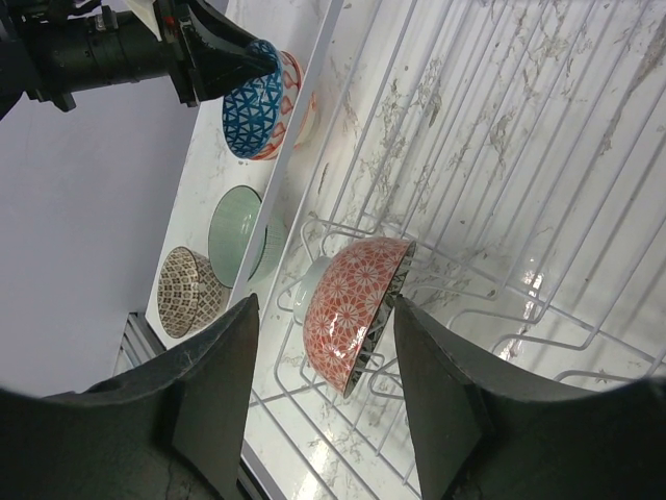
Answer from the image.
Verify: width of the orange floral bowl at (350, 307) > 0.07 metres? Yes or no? no
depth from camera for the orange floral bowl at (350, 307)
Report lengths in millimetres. 232 millimetres
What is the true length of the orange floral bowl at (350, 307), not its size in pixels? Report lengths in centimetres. 9.4 centimetres
